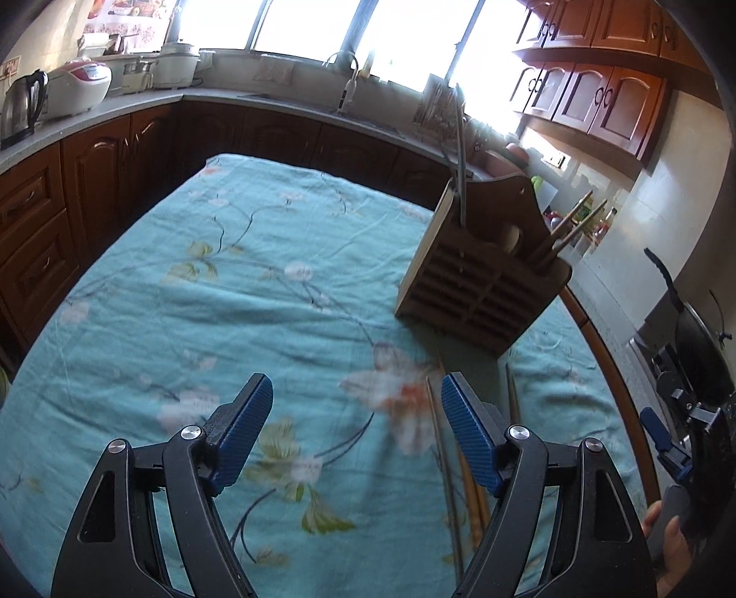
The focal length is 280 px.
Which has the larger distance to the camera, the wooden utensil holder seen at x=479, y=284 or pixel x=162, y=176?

Pixel x=162, y=176

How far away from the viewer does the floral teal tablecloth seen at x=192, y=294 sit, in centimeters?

22.5 cm

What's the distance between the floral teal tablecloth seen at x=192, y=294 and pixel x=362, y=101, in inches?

63.9 in

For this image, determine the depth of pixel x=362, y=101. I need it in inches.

53.1 in

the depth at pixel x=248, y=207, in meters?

0.360 m

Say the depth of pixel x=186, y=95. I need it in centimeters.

87.6 cm

